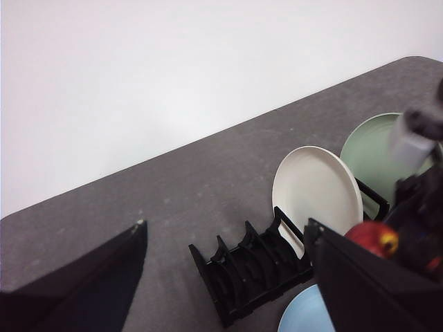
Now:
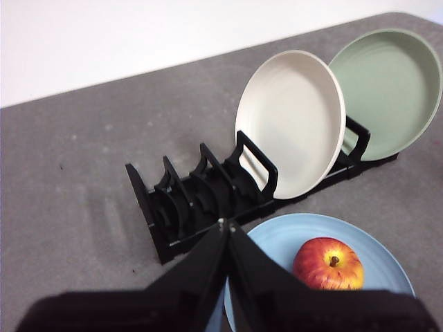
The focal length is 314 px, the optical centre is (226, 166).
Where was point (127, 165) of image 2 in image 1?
[189, 245]
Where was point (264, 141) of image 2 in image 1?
[298, 212]
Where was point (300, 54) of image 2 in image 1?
[321, 150]
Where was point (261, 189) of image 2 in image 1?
[299, 258]
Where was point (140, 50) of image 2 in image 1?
[184, 126]
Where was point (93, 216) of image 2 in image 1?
[165, 286]
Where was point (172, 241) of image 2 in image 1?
[230, 310]
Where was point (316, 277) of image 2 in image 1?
out of view
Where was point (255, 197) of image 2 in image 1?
[294, 265]
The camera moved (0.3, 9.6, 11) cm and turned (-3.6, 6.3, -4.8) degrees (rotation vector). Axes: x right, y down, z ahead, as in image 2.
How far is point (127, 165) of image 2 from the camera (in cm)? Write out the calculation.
Match in image 1: (189, 245)
Lens distortion: small
With the camera's turn undone = (189, 245) rotated by (3.6, -6.3, 4.8) degrees = (148, 221)
Disparity in y = 221 − 165 = 56 px
Pixels from centre = 221 − 166 = 55 px
Depth = (focal length × move down − pixels from centre × move ahead) ÷ disparity = (314 × 9.6 − 55 × 11) ÷ 56 = (3014.4 − 605) ÷ 56 = 2409.4 ÷ 56 = 43.0 cm
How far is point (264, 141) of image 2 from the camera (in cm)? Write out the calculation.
Match in image 1: (298, 212)
Lens distortion: small
With the camera's turn undone = (298, 212) rotated by (3.6, -6.3, 4.8) degrees = (259, 196)
Disparity in y = 196 − 141 = 55 px
Pixels from centre = 196 − 166 = 30 px
Depth = (focal length × move down − pixels from centre × move ahead) ÷ disparity = (314 × 9.6 − 30 × 11) ÷ 55 = (3014.4 − 330) ÷ 55 = 2684.4 ÷ 55 = 48.8 cm
